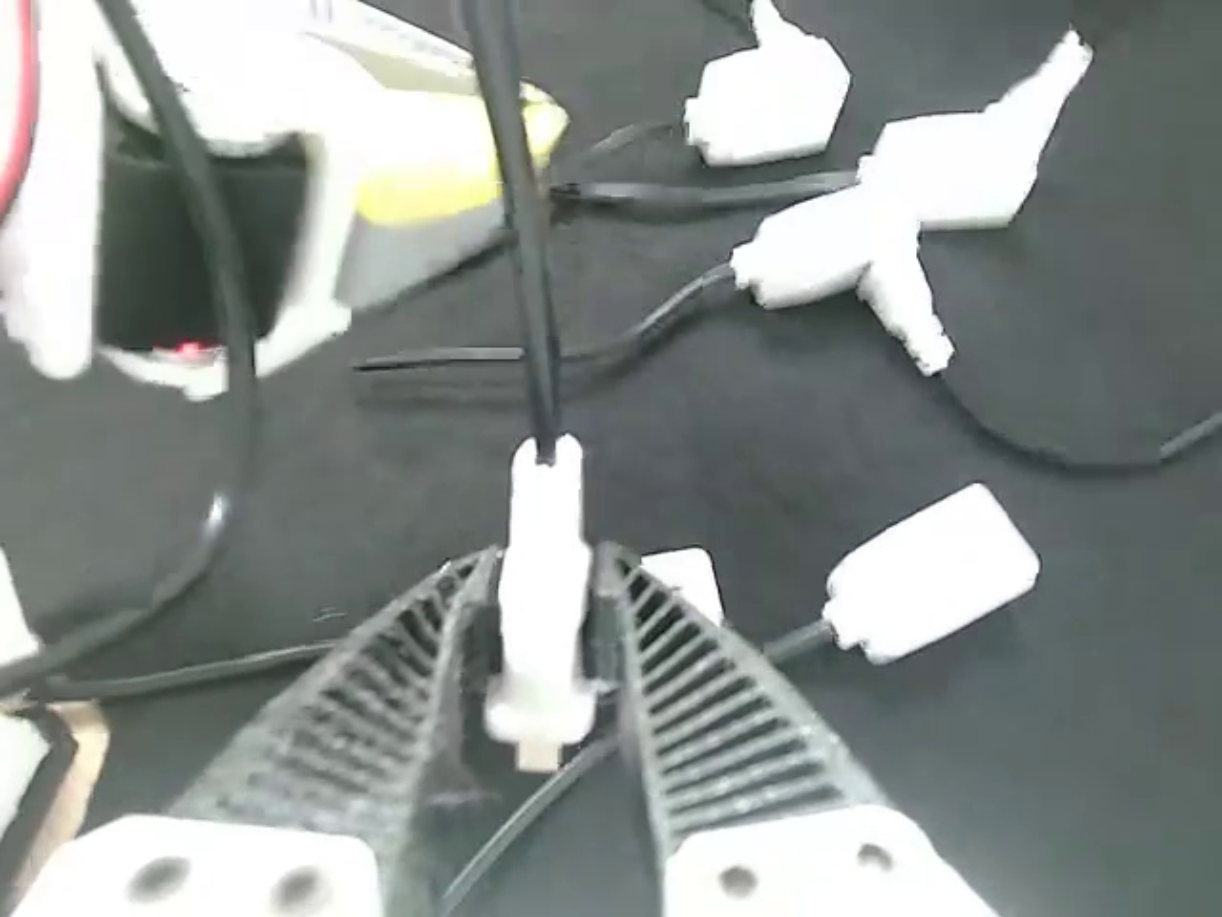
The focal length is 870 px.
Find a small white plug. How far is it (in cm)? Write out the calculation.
Pixel: (948, 564)
Endpoints: (833, 628), (1016, 528)
Apparent size = √((1016 - 833)² + (628 - 528)²) = 209 px
True size ≈ 5.6 cm
Depth = focal length · true size / apparent size = 870 · 5.6 / 209 = 23.3 cm
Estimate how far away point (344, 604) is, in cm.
24.3
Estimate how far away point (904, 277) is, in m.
0.273
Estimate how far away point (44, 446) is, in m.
0.260
